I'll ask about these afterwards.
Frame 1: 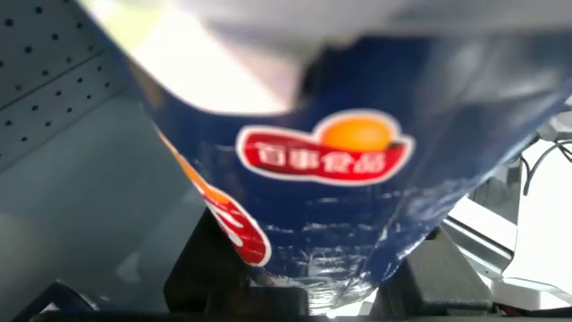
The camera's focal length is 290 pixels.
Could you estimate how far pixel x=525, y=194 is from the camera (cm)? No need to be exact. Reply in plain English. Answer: Looks like 38 centimeters.
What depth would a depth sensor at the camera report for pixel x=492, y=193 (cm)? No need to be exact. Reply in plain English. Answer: 38 centimeters from the camera.
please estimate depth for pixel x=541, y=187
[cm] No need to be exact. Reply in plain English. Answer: 39 centimeters, roughly.
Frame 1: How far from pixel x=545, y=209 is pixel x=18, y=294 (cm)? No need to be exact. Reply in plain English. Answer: Around 56 centimeters, point to point.
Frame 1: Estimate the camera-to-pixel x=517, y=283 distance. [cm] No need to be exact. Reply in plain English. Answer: It's about 33 centimeters away.
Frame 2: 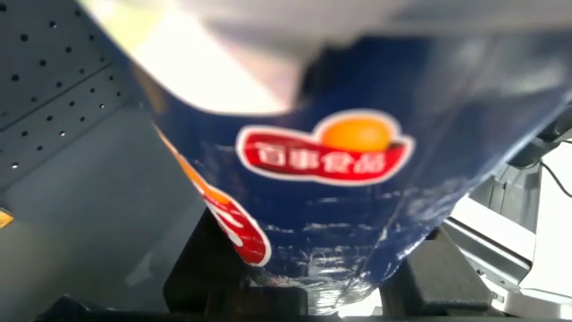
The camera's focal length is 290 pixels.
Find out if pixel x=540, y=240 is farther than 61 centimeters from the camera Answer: No.
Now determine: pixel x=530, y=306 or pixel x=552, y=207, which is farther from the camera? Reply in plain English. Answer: The farther one is pixel x=552, y=207.
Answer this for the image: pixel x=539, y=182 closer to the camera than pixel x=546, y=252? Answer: No.
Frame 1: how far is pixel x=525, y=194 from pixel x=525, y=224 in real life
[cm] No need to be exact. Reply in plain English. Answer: I'd say 5 centimeters.
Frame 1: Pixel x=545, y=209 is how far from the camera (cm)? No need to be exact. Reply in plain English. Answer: 37 centimeters from the camera.
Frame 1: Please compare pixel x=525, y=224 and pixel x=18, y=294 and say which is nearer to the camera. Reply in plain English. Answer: The closer one is pixel x=18, y=294.
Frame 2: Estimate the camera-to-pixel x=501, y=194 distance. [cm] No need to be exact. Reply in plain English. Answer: Around 38 centimeters.
